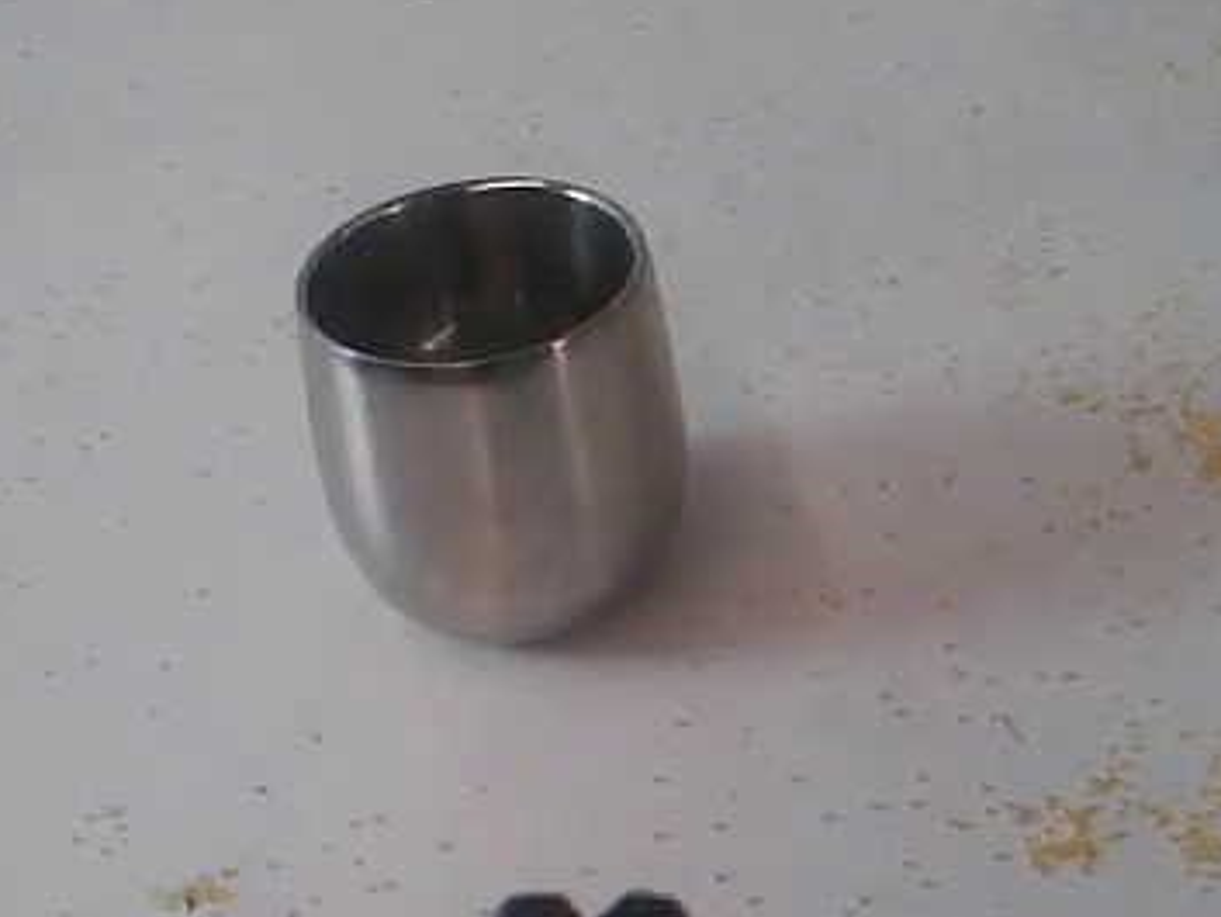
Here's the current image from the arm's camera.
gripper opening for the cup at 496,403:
7.3 cm.
